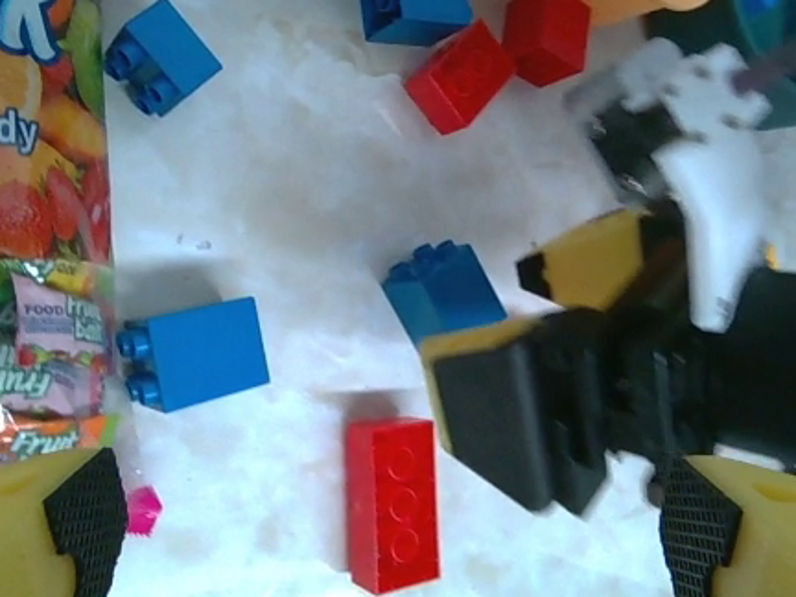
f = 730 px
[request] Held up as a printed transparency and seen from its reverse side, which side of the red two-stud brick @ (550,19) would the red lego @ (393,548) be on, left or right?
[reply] right
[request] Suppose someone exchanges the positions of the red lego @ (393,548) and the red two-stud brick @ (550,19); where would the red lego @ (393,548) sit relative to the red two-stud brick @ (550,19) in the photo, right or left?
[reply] right
